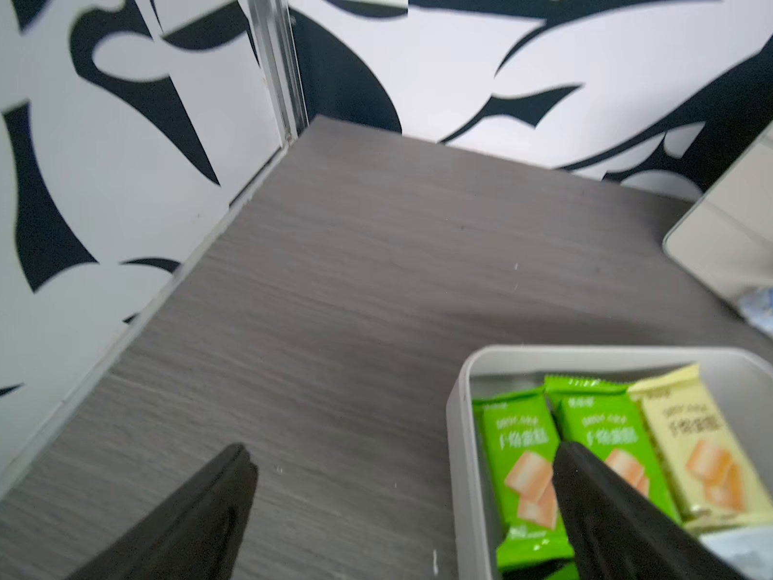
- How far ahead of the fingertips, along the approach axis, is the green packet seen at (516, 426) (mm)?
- 69 mm.
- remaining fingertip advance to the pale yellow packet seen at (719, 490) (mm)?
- 44 mm.
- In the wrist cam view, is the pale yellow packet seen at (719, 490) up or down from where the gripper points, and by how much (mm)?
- Down: 82 mm.
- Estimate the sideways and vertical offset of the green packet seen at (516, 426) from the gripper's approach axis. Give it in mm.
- Right: 71 mm and down: 65 mm.
